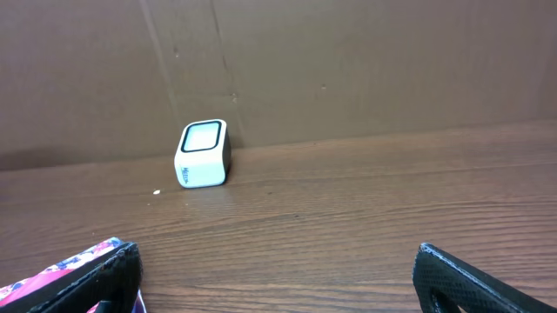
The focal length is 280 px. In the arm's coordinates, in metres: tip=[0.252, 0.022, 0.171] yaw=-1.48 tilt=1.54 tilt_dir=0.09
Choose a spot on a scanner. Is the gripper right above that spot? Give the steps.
Scanner: at (202, 154)
Where the gripper would land: below the picture
Offset right in the picture: about -0.154 m
Offset up in the picture: about 0.384 m
Picture right, in the arm's axes = (cos(yaw), sin(yaw)) = (cos(-1.48), sin(-1.48)) = (0.091, -0.996)
Picture up, in the arm's axes = (-sin(yaw), cos(yaw)) = (0.996, 0.091)
Move = offset right * picture right + offset up * picture up = -0.154 * (0.091, -0.996) + 0.384 * (0.996, 0.091) = (0.368, 0.188) m
Target = tip + move = (0.252, 0.022) + (0.368, 0.188) = (0.620, 0.210) m
Length of the move = sqrt(0.368^2 + 0.188^2) = 0.413 m
Lined up (within 0.02 m)? 0.413 >= 0.02, so no
